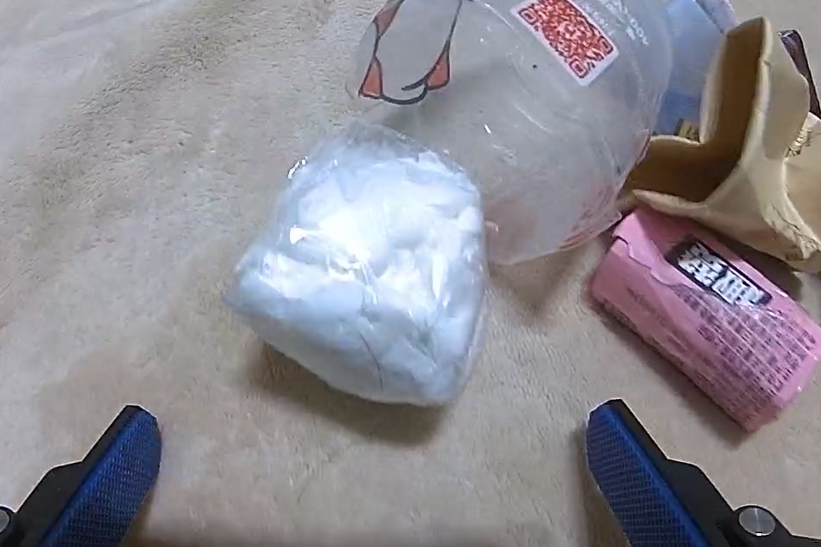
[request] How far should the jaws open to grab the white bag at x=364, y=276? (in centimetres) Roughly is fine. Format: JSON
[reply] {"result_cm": 4}
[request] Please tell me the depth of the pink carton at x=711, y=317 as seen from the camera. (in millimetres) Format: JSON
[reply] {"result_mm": 108}
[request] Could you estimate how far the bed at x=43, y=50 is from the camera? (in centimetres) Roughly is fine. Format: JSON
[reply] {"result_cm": 17}
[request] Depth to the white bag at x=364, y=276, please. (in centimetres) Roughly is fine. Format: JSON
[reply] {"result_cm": 9}
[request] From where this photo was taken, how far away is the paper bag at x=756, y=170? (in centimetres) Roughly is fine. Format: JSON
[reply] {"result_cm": 10}
